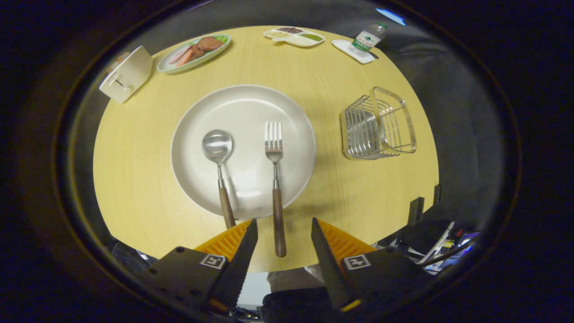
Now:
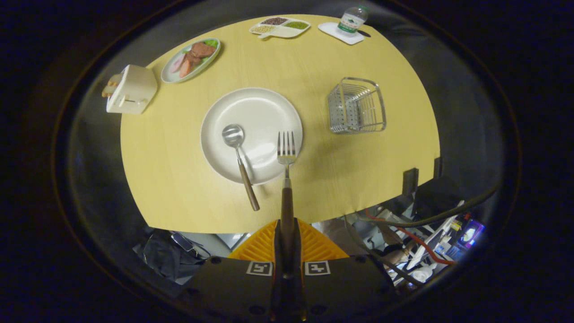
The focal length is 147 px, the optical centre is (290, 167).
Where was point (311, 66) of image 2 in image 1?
[323, 78]
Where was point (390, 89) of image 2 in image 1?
[397, 114]
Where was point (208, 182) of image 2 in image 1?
[174, 205]
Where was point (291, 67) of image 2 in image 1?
[302, 75]
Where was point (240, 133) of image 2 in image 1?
[228, 143]
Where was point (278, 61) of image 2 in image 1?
[288, 67]
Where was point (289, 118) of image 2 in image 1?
[296, 130]
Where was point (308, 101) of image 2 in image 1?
[319, 115]
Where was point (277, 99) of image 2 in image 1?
[284, 105]
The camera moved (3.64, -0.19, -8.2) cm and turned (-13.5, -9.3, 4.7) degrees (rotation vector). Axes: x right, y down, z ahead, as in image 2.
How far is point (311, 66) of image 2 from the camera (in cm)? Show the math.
In image 1: (323, 78)
Lens distortion: too large to triangulate
Depth ≈ 26.3 cm
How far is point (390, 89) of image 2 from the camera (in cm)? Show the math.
In image 1: (397, 114)
Lens distortion: too large to triangulate
Depth ≈ 27.6 cm
